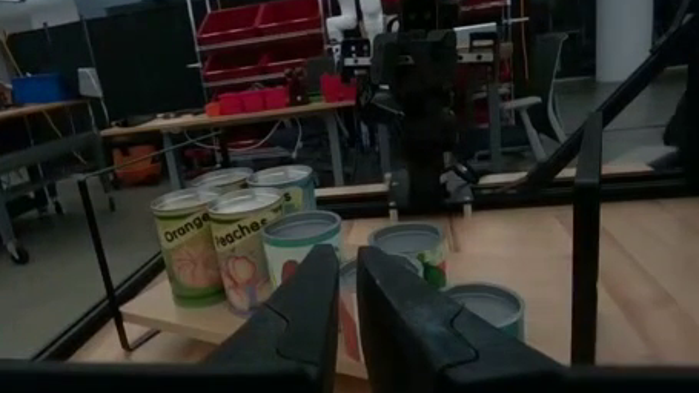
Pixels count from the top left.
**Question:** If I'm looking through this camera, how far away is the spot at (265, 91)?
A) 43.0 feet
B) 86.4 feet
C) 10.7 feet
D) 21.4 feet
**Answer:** C) 10.7 feet

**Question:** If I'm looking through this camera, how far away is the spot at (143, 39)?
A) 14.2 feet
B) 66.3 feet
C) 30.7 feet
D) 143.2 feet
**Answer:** A) 14.2 feet

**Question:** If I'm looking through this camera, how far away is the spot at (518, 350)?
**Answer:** 0.2 feet

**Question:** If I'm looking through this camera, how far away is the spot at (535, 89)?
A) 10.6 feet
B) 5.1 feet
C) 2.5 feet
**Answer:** A) 10.6 feet

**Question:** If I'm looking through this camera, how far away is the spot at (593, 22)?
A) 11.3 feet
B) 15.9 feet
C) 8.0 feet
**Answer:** B) 15.9 feet

